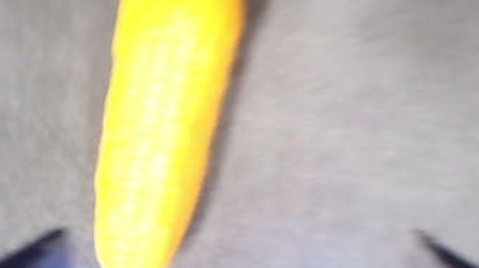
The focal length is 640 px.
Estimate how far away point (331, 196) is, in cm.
25.4
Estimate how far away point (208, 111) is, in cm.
23.9
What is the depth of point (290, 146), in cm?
25.6
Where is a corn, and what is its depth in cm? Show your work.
Position in the image: (167, 116)
Opposite edges: (104, 109), (218, 126)
Size in pixels = √((218 - 104)² + (126 - 109)²) = 115 px
Actual size ≈ 4.4 cm
Distance from the camera = focal length · actual size / size in pixels = 640 · 4.4 / 115 = 24.5 cm
